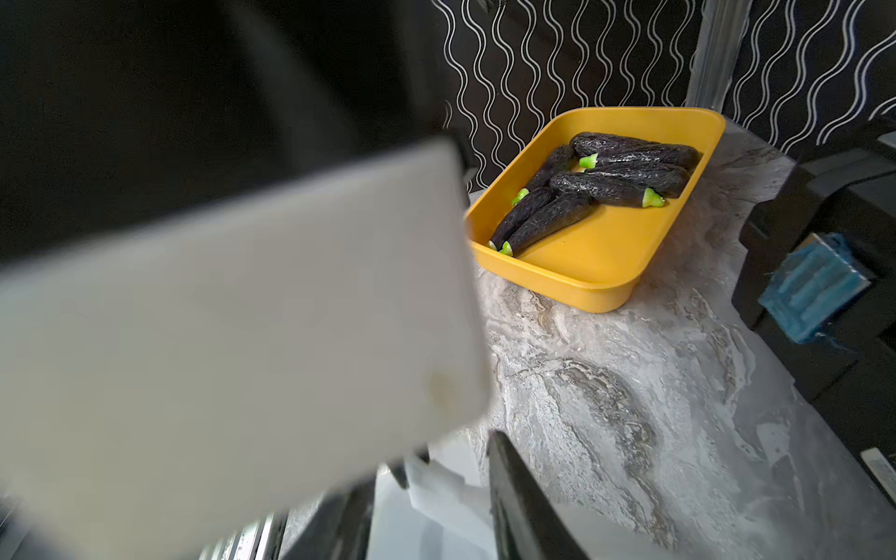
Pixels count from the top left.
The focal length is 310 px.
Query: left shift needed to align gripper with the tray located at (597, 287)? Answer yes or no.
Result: No.
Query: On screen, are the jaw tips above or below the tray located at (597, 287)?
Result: Below.
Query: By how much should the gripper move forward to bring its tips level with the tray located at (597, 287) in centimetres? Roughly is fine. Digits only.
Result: 24
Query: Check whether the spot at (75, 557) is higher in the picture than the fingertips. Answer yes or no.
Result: No.
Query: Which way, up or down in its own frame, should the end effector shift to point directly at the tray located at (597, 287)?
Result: down
